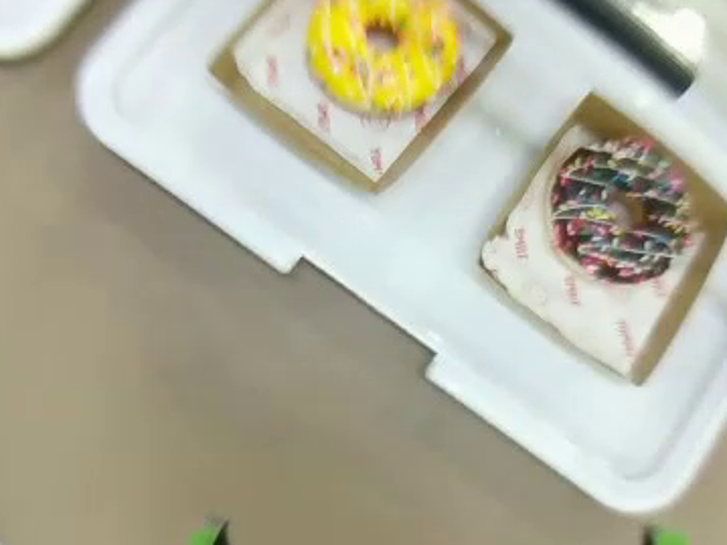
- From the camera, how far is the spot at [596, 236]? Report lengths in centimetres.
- About 42.4cm.
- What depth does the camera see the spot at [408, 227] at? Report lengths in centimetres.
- About 44.8cm.
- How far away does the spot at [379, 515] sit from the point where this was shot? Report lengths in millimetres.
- About 430mm.
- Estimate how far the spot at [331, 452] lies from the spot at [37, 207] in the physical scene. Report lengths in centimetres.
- About 24.0cm.
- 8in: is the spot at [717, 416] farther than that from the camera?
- Yep.
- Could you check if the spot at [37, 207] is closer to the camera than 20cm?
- Nope.
